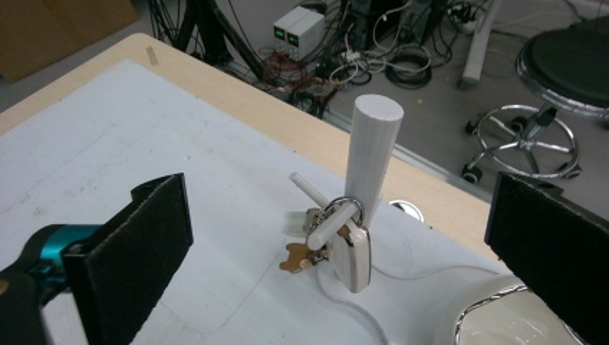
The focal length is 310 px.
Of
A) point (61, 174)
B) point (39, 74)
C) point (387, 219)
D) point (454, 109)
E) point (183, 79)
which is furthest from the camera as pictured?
point (39, 74)

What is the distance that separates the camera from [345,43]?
1.522 metres

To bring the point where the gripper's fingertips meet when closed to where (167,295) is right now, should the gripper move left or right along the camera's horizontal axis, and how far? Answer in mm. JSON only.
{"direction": "left", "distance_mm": 157}

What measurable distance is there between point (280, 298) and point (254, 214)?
0.342 feet

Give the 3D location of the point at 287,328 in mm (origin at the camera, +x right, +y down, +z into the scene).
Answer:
(-16, 158, 314)

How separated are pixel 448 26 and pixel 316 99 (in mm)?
892

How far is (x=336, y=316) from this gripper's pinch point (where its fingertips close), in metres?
0.250

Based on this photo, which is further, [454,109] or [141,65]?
[454,109]

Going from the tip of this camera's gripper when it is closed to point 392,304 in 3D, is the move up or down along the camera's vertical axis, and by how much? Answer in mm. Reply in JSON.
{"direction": "down", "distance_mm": 125}

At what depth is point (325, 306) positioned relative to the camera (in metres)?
0.324

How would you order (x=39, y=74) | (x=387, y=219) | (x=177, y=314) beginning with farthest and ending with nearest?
(x=39, y=74) → (x=387, y=219) → (x=177, y=314)

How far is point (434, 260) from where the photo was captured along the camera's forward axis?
1.117 ft

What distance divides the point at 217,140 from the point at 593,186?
50.73 inches

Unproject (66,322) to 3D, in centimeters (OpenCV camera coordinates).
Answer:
(-24.9, 15.8, 32.5)

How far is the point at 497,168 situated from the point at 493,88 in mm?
466

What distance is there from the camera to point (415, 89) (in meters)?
1.398

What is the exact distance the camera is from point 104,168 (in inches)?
17.12

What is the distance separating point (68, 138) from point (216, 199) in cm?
26.8

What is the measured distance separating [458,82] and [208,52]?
1170mm

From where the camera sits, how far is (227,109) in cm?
51.6

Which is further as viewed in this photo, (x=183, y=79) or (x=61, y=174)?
(x=183, y=79)

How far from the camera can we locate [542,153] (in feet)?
3.726

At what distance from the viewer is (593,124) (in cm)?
122.5

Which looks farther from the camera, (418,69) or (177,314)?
(418,69)

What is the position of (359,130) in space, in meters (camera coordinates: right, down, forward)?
(0.024, -0.018, 0.135)

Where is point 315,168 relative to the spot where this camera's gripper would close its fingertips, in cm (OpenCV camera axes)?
(0.6, -1.1, 30.8)

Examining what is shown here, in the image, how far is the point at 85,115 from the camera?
49.6 cm
